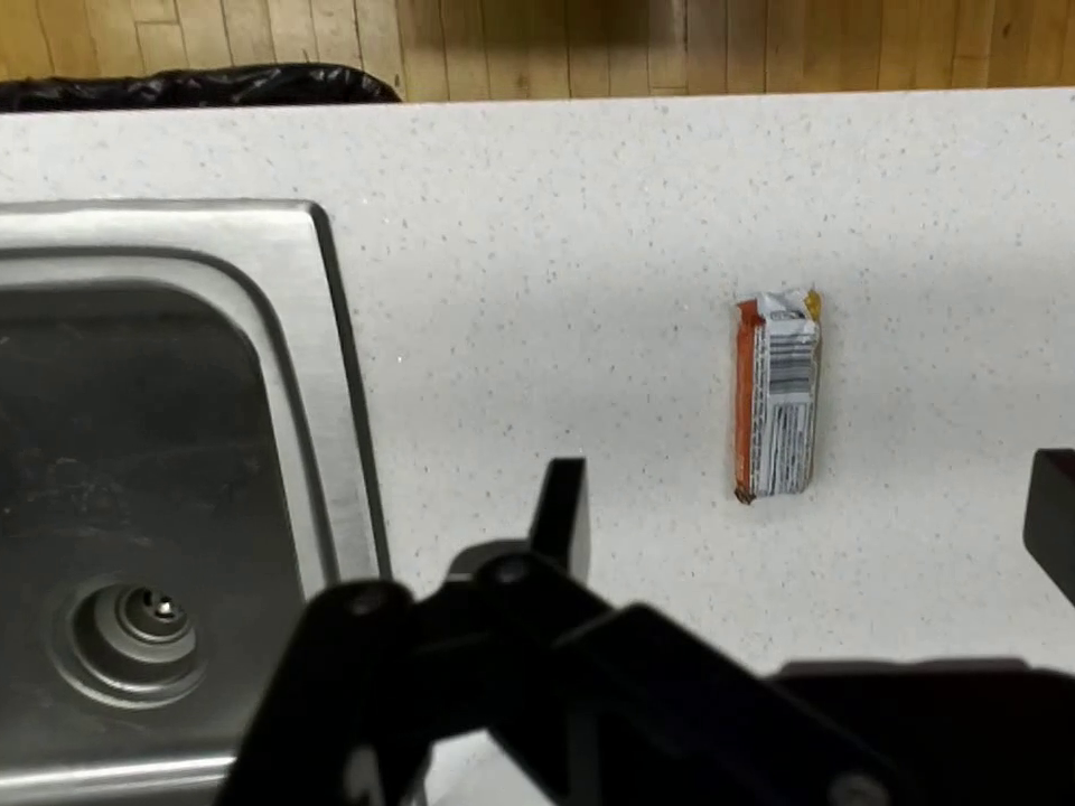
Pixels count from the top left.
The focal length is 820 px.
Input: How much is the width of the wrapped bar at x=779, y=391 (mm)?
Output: 44
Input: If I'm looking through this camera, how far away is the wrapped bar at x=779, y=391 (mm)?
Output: 430
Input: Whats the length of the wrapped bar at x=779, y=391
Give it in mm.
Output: 109
